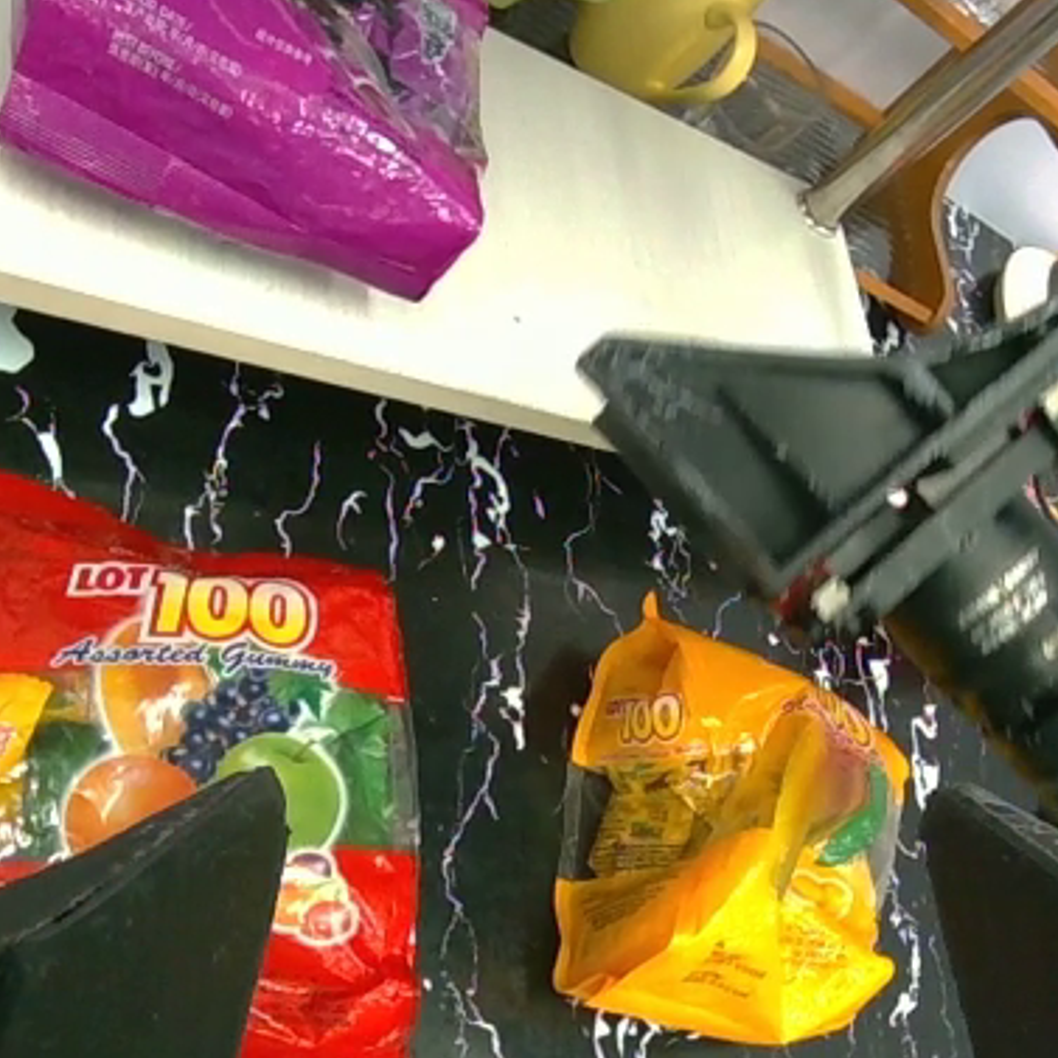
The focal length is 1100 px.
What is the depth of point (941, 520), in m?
0.29
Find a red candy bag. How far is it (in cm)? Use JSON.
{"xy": [108, 669], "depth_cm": 29.1}
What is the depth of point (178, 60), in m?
0.29
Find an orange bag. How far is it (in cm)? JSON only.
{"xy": [731, 792], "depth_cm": 41.1}
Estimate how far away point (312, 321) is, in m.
0.37
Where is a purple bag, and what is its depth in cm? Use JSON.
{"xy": [276, 113], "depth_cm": 30.9}
